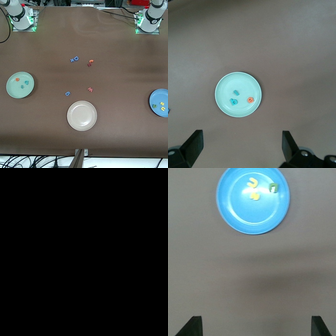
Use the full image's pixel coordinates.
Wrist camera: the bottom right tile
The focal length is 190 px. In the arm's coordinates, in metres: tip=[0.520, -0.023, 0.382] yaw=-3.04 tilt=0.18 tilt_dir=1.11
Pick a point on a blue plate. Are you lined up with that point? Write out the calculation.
Blue plate: pixel (242, 217)
Spot straight below the gripper: (278, 239)
Offset right in the picture ≈ -0.103 m
Offset up in the picture ≈ 0.065 m
Picture right, in the arm's axes = (cos(yaw), sin(yaw)) = (cos(-3.04), sin(-3.04)) = (-0.995, -0.101)
Picture up, in the arm's axes = (-sin(yaw), cos(yaw)) = (0.101, -0.995)
Move = offset right × picture right + offset up × picture up = -0.103 × (-0.995, -0.101) + 0.065 × (0.101, -0.995) = (0.109, -0.054) m
Goal = tip + move = (0.520, -0.023) + (0.109, -0.054) = (0.629, -0.077) m
Length of the move = √(0.109² + (-0.054)²) = 0.122 m
Lined up (within 0.02 m)? 0.122 ≥ 0.02, so no
